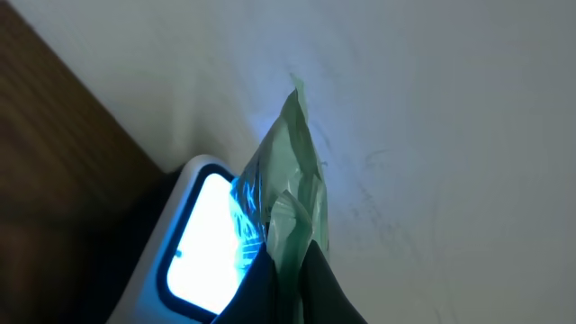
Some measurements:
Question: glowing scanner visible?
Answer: Yes

